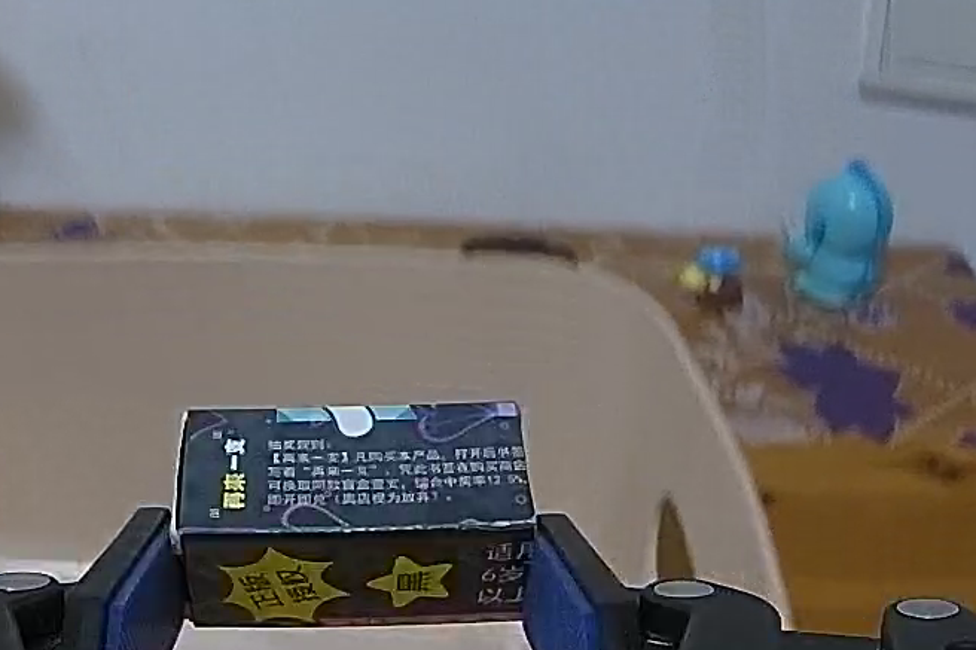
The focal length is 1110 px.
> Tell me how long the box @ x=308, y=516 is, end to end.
4.3 cm
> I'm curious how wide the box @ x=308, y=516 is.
2.8 cm
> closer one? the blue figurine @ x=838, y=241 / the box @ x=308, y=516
The box
